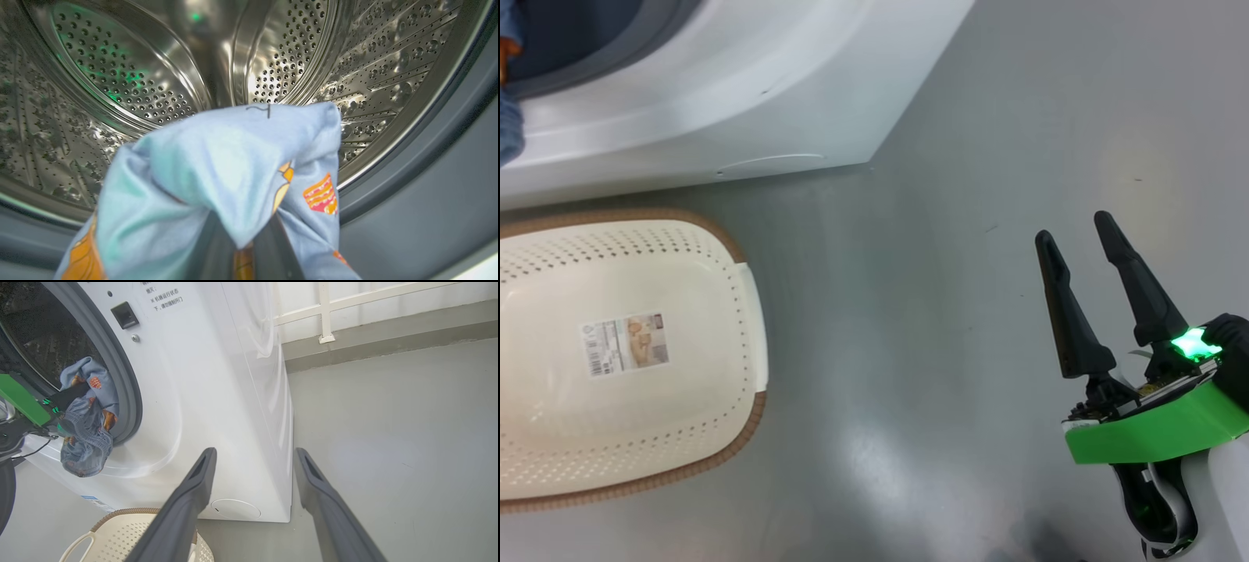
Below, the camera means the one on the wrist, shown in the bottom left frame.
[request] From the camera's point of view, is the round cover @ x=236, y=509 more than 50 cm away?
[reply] No.
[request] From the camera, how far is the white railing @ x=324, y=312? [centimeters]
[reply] 76.3 cm.
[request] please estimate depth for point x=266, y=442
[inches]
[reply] 10.7 in.
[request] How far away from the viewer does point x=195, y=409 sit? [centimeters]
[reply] 22.2 cm.
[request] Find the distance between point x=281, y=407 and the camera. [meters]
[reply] 0.416 m.
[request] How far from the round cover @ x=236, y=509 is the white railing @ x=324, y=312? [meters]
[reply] 0.797 m.
